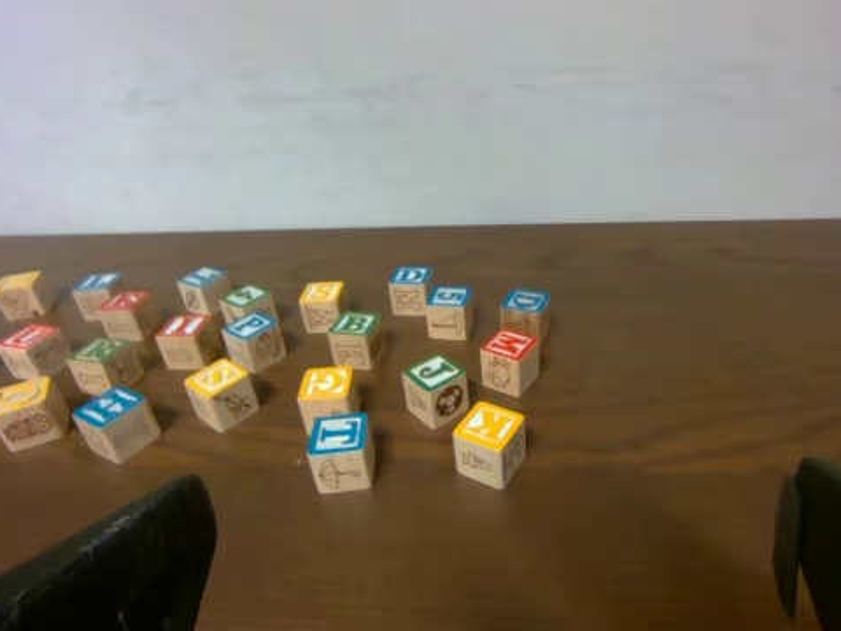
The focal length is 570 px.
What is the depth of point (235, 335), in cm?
39.8
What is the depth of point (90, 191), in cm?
63.4
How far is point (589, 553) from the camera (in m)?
0.274
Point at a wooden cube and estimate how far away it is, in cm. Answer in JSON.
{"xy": [487, 437], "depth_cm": 30.1}
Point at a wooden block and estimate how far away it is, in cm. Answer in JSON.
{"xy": [28, 414], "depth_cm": 34.4}
